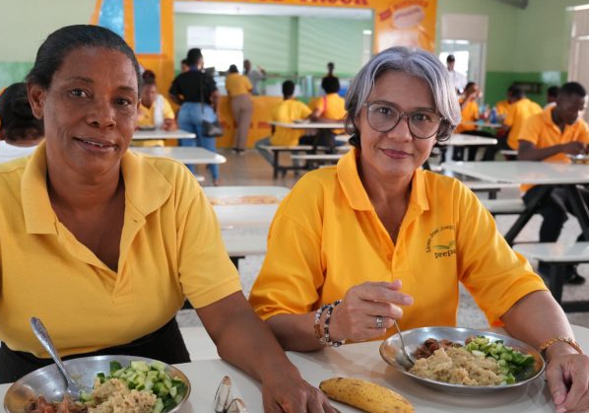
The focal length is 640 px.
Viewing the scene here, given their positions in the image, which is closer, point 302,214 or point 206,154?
point 302,214

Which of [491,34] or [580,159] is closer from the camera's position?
[580,159]

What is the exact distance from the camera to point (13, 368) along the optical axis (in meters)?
1.49

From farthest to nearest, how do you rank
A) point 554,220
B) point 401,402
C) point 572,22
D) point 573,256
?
point 572,22 > point 554,220 > point 573,256 > point 401,402

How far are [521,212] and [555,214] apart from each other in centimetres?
24

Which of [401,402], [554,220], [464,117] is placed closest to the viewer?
[401,402]

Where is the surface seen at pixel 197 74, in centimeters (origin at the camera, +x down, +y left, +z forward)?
(-166, 122, 807)

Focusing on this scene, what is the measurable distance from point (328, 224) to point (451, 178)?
15.7 inches

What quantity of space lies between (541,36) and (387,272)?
1314 cm

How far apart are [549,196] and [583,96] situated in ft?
3.21

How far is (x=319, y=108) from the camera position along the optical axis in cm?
911

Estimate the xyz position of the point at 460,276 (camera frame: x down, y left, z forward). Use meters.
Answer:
(0.19, -0.44, 1.73)

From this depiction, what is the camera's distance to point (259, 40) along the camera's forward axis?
49.8 ft

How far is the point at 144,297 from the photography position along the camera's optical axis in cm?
139

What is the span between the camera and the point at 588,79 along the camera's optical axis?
40.9 ft

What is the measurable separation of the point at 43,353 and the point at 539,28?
45.1ft

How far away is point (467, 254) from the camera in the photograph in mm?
1695

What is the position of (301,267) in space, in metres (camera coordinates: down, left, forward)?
(0.15, -0.02, 1.59)

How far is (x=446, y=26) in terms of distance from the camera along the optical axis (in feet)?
42.6

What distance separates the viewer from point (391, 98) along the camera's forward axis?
65.0 inches

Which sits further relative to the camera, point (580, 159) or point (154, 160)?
point (580, 159)

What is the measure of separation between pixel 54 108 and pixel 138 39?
33.9 feet

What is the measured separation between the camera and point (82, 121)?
1.30m
